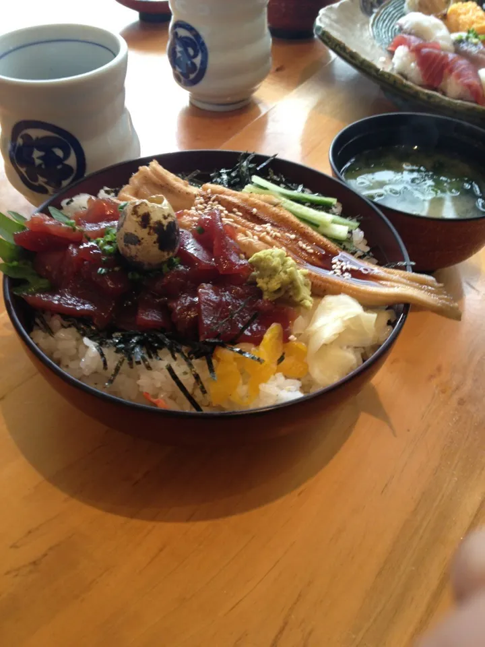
Of the quail egg and the spot at pixel (416, 142), which is a longer way from the camera?
Answer:
The spot at pixel (416, 142) is deeper.
Give me the difference in range between the spot at pixel (465, 98) and the spot at pixel (199, 241), the first being farther. [cm]
Answer:
15.6 cm more distance.
Tell me the distance between the grilled eel fillet at (290, 238) and the quail egg at (148, 233). [cm]
Answer:
Estimated: 7.7 cm.
The grilled eel fillet — depth, in cm?
Answer:
Its depth is about 37.3 cm.
Estimate how far from the lens the spot at pixel (401, 366) is. [cm]
Answer:
Approximately 38.1 cm.
Say how far the spot at pixel (465, 98) is from the spot at pixel (401, 366). [cm]
Answer:
It comes to 21.3 cm.
